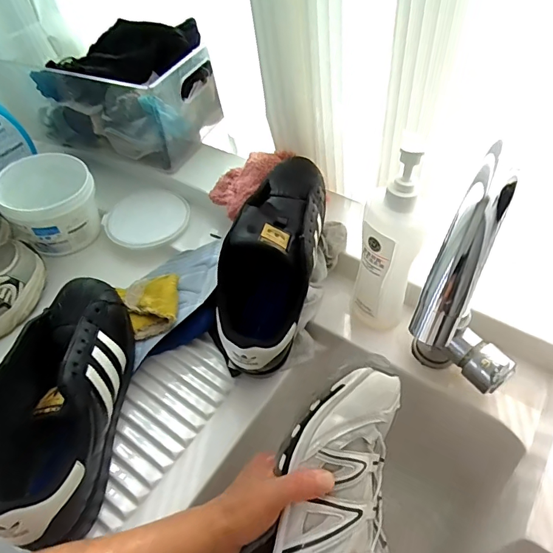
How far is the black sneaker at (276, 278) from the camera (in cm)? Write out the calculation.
Opposite edges: (292, 155), (236, 374)
Physical span parallel to the image plane ≈ 25.4 cm
Span in pixels = √((292 − 236)² + (374 − 155)²) = 226 px
Focal length ≈ 430 px
Depth = focal length × physical span / span in pixels = 430 × 25.4 / 226 = 48.3 cm
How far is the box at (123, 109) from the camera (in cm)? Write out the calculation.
Opposite edges: (40, 124), (219, 100)
Physical span parallel to the image plane ≈ 28.8 cm
Span in pixels = √((219 − 40)² + (124 − 100)²) = 181 px
Depth = focal length × physical span / span in pixels = 430 × 28.8 / 181 = 68.4 cm
